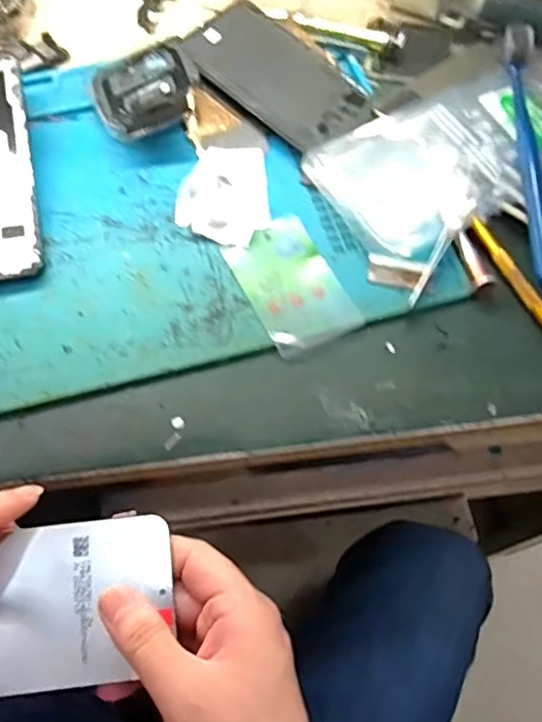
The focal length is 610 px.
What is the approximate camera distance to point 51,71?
0.430m

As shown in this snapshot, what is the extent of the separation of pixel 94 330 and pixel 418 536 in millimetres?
362

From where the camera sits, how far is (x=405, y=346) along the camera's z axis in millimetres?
349

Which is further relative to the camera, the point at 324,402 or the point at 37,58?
the point at 37,58

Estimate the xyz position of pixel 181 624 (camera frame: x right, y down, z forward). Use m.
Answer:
(-0.042, 0.123, 0.272)

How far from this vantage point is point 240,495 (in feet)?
1.473

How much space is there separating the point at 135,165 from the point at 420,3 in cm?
24.2

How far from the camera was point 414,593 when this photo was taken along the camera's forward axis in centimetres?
52.6

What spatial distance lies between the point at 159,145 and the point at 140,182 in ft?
0.102

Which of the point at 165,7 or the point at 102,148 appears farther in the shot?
the point at 165,7

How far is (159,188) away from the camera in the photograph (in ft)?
1.280

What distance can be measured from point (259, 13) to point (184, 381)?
28.4 cm

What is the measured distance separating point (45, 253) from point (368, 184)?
0.203 meters

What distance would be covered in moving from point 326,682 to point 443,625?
113 mm

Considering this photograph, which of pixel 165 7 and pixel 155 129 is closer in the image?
pixel 155 129

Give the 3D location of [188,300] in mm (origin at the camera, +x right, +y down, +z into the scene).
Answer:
(-48, -35, 352)

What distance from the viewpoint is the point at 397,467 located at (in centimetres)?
46.7

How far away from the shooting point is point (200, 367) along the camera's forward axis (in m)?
0.335

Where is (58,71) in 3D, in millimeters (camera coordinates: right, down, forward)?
(-150, -203, 430)

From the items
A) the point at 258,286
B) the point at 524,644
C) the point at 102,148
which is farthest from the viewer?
the point at 524,644

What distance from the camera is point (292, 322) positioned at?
350 millimetres

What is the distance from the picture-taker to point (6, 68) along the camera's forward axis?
0.389 m

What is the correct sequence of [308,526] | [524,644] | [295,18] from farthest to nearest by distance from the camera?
[524,644] → [308,526] → [295,18]
